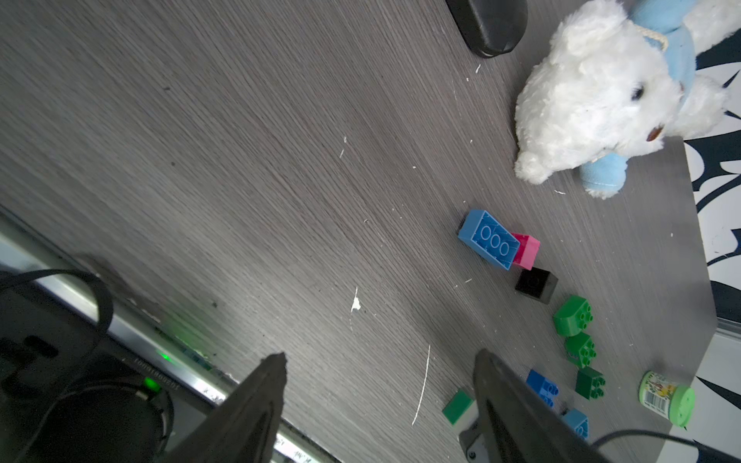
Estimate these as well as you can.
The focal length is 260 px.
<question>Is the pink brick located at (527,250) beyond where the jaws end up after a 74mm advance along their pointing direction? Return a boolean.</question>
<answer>True</answer>
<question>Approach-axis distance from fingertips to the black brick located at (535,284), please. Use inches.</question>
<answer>Close to 6.9in.</answer>
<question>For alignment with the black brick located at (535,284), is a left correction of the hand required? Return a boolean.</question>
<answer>False</answer>
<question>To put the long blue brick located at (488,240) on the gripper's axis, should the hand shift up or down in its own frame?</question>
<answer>Go down.</answer>
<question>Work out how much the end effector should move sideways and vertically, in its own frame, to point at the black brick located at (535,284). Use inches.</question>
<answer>The gripper should go 7.2in right and 4.2in down.</answer>
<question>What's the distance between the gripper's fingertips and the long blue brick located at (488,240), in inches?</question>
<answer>approx 7.9in</answer>
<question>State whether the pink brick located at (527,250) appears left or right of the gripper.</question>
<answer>Right.</answer>
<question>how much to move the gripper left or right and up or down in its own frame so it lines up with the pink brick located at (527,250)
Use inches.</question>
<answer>Go 6.2in right and 2.3in down.</answer>
